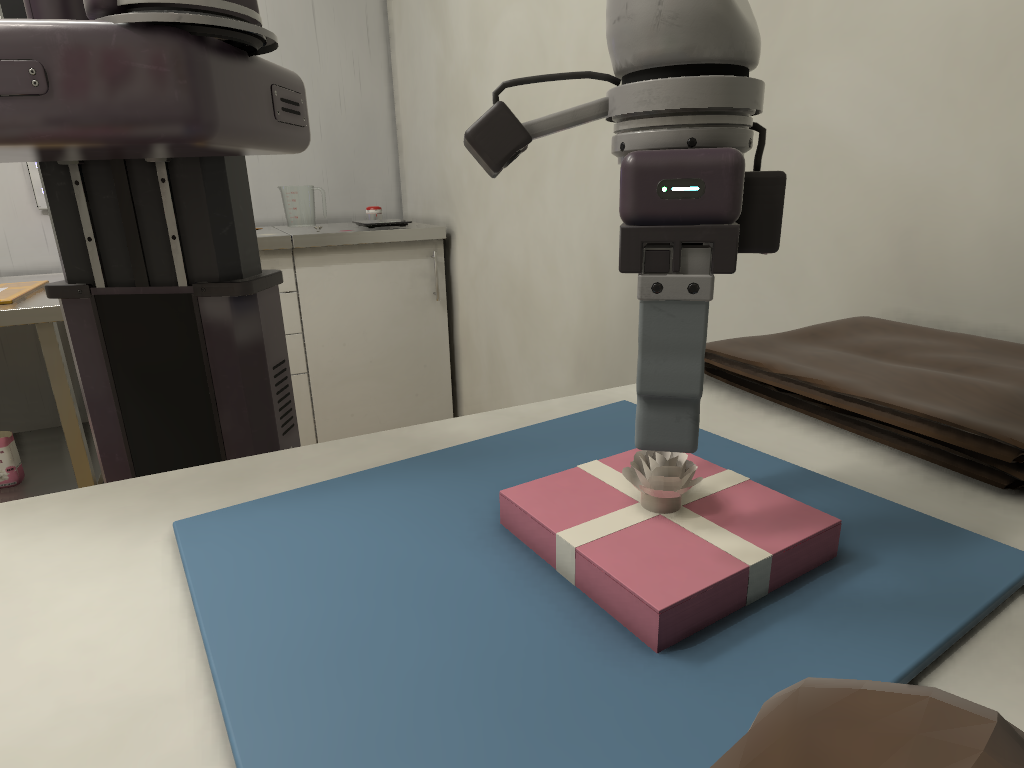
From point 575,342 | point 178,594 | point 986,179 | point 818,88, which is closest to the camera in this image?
point 178,594

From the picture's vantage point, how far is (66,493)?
0.447 m

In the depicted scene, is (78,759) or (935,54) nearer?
(78,759)

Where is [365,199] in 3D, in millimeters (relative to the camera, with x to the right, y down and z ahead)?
(-596, -750, 2542)

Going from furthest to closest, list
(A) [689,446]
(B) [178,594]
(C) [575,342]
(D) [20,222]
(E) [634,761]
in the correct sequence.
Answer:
(D) [20,222] → (C) [575,342] → (B) [178,594] → (A) [689,446] → (E) [634,761]

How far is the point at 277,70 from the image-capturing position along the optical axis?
573mm

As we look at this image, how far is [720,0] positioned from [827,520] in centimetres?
25.2

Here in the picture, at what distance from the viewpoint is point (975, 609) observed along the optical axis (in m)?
0.292

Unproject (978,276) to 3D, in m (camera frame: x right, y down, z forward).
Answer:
(0.515, -0.119, 0.690)

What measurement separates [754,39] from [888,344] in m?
0.493

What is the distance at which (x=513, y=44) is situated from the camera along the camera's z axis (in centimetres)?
155.0

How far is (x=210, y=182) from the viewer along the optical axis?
68.1 centimetres

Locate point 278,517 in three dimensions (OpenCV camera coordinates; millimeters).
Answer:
(-146, 83, 391)

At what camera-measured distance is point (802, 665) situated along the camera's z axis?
0.261 metres

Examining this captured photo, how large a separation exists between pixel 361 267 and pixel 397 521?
179.7 cm

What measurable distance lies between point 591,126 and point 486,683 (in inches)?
49.30

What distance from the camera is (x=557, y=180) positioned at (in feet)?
4.795

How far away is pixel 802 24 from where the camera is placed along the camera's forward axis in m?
0.835

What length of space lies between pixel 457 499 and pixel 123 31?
0.391 metres

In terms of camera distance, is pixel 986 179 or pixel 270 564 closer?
pixel 270 564

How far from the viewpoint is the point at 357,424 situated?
7.222 feet

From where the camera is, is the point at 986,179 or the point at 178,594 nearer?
the point at 178,594

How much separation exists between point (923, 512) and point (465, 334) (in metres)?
1.847
